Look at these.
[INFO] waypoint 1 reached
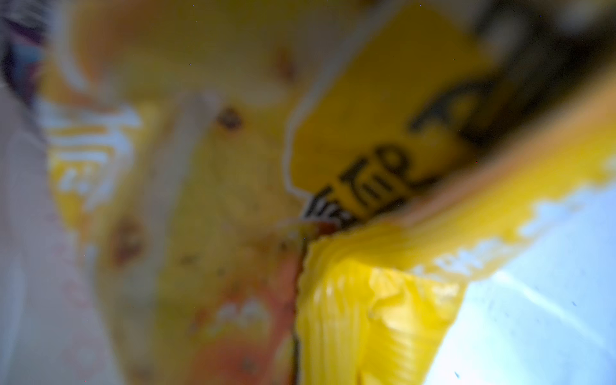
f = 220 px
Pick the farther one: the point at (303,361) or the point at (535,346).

The point at (535,346)

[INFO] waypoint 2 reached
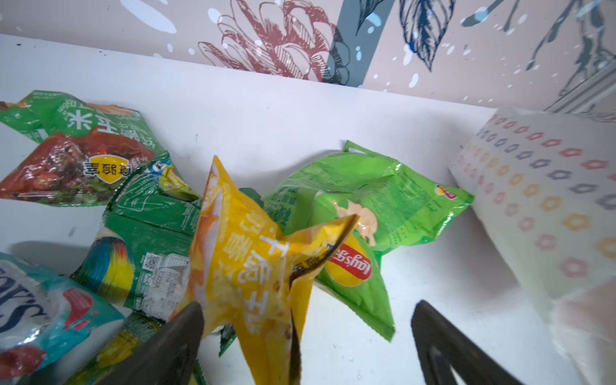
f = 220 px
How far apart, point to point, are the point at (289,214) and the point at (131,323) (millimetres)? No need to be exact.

142 millimeters

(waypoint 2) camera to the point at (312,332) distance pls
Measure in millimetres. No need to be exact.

210 millimeters

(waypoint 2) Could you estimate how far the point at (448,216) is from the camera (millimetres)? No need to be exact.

230 millimeters

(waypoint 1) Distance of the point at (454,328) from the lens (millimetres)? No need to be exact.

138 millimeters

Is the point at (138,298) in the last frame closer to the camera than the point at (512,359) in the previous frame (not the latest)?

No

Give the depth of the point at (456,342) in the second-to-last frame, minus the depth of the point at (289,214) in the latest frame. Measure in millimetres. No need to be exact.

-63 millimeters

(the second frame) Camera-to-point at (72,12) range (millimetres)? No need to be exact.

295 millimeters

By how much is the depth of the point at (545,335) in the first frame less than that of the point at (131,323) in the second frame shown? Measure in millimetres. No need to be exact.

34 millimeters

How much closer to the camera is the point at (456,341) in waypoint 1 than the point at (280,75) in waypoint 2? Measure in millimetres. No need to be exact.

274 millimeters

